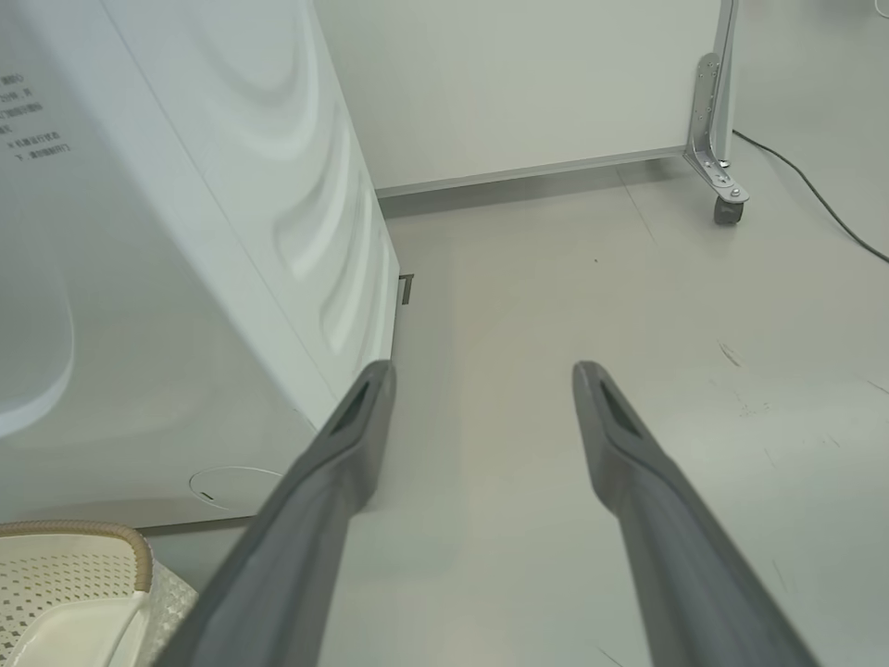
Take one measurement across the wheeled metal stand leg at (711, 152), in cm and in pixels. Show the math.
Physical size ≈ 24.1 cm
Endpoints: (696, 78), (726, 224)
Size in pixels = √((726 - 696)² + (224 - 78)²) = 149 px
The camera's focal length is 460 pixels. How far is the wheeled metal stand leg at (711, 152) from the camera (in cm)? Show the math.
Depth = focal length × physical size / size in pixels = 460 × 24.1 / 149 = 74.4 cm
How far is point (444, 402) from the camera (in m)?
0.566
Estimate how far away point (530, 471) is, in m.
0.486
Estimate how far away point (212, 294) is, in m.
0.257
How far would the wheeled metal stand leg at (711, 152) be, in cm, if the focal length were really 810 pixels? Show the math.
Depth = focal length × physical size / size in pixels = 810 × 24.1 / 149 = 131.0 cm
